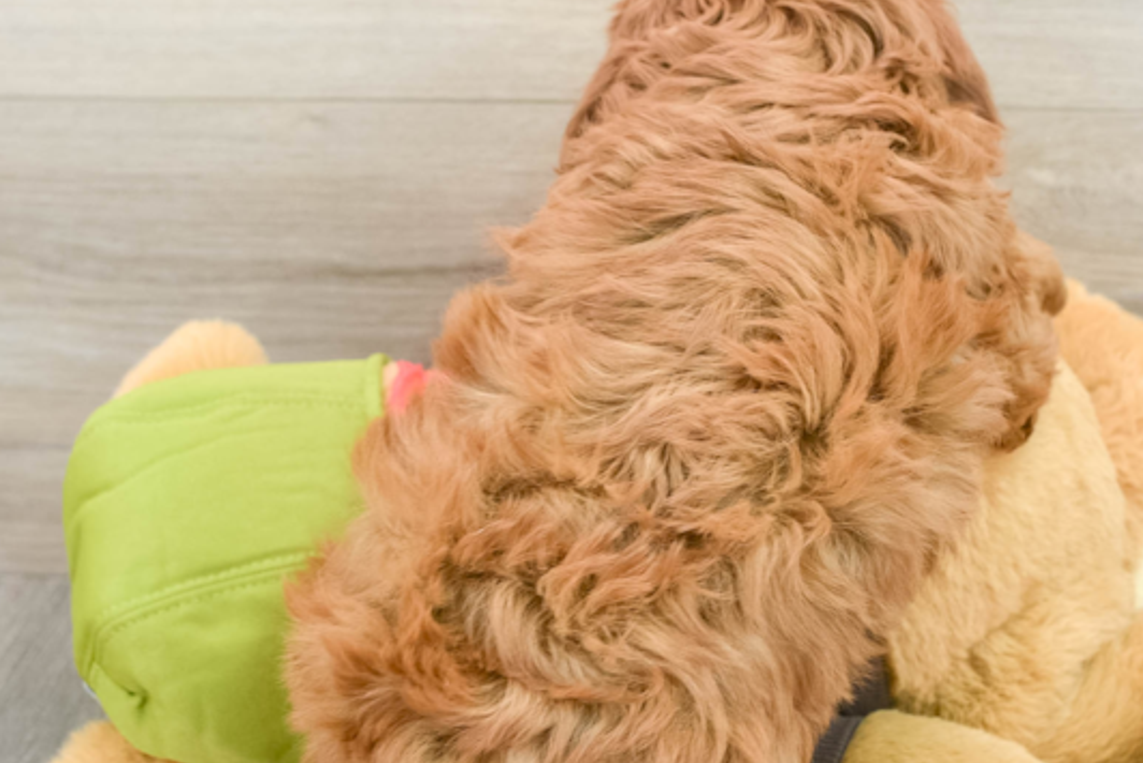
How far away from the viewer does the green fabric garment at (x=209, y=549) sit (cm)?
51.1
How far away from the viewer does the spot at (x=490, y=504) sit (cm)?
41.9
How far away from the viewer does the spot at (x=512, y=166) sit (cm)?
66.6
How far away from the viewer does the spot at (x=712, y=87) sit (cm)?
47.4
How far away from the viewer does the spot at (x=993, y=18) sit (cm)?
64.1
